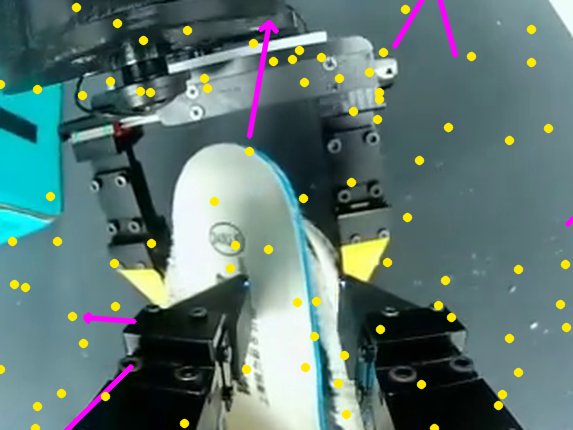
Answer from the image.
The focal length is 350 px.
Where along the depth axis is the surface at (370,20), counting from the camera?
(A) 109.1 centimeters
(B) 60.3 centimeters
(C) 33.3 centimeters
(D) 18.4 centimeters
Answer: D
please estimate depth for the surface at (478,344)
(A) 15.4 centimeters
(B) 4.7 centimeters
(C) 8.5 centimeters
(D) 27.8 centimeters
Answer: A
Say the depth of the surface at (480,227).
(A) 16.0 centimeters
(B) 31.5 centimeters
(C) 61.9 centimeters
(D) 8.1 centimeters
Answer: A
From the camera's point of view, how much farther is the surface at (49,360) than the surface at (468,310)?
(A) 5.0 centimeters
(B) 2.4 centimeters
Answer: A
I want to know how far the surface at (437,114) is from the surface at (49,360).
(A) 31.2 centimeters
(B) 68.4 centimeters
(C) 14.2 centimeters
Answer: A
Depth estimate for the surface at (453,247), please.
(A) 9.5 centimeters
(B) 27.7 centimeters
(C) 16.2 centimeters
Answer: C
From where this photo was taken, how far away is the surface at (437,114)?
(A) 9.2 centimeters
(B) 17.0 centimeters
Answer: B
